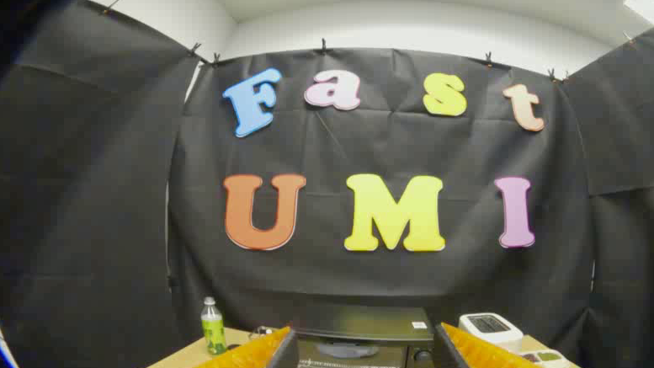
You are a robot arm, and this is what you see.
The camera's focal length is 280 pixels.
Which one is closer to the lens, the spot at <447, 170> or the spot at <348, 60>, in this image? The spot at <447, 170>, by the look of it.
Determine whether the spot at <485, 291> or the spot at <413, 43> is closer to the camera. The spot at <485, 291> sits closer.
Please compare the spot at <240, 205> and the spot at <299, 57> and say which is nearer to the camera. Should be the spot at <240, 205>.
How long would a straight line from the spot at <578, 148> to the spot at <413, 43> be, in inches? Approximately 38.6 in.
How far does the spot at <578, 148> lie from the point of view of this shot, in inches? Close to 33.0 in.
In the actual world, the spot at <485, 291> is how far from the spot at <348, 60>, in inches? I get 49.0 in.
